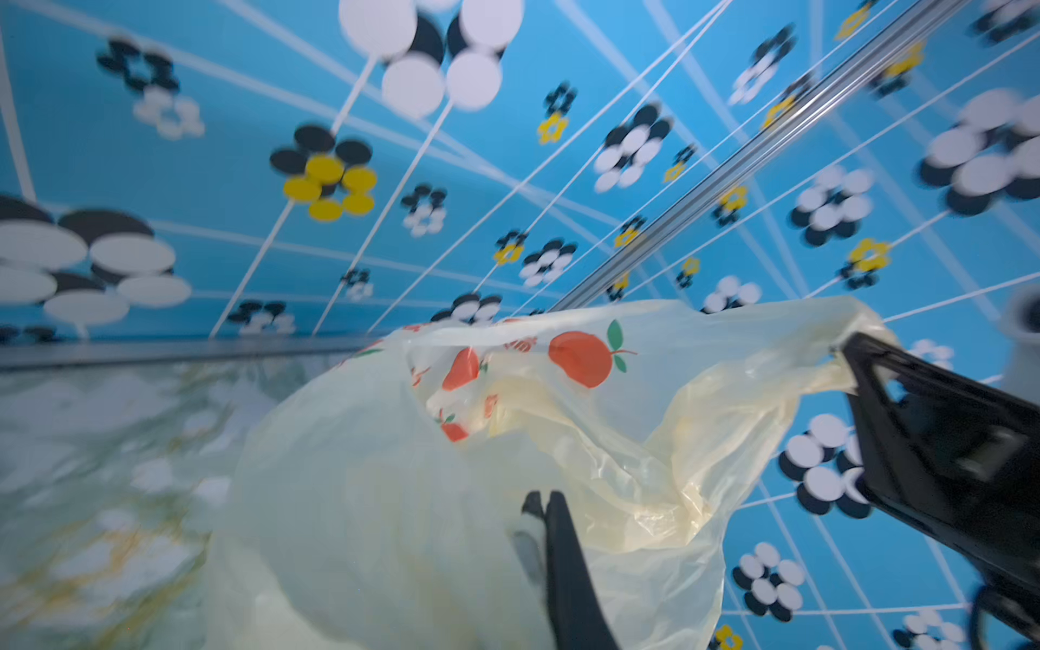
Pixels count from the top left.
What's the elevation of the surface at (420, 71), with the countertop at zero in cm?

40.9

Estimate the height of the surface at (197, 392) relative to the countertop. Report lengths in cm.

0.0

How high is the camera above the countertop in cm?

55.0

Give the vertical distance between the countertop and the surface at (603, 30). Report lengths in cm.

53.1

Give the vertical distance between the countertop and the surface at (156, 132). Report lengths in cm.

26.9

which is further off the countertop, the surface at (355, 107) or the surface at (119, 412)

surface at (355, 107)

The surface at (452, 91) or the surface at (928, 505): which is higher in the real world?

surface at (928, 505)

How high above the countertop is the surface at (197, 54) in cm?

34.1

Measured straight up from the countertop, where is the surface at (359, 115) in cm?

34.8

